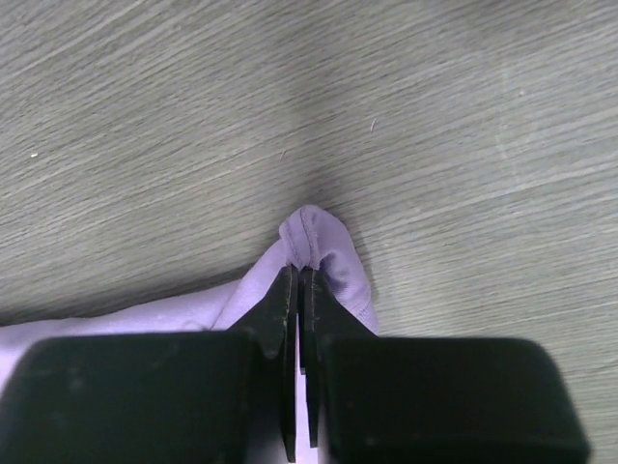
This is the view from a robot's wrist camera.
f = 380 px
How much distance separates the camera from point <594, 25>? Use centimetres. 12.4
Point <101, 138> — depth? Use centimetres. 17.2
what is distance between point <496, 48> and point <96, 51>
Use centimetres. 15.6
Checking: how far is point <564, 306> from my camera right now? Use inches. 6.6
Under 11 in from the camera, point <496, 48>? Yes
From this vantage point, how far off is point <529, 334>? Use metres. 0.178
